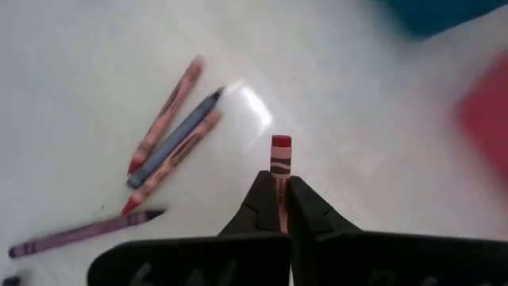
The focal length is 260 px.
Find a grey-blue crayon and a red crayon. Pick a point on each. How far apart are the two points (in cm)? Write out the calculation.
Grey-blue crayon: pixel (184, 129), depth ≈ 16.4 cm
Red crayon: pixel (189, 79), depth ≈ 17.3 cm
Difference in the image plane ≈ 3.4 cm
Depth difference = 17.3 − 16.4 = 0.9 cm
Distance = √(difference in the image plane² + depth difference²) = √(3.4² + 0.9²) = 3.5 cm
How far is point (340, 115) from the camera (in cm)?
18.2
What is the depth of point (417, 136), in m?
0.186
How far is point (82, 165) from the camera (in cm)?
15.8
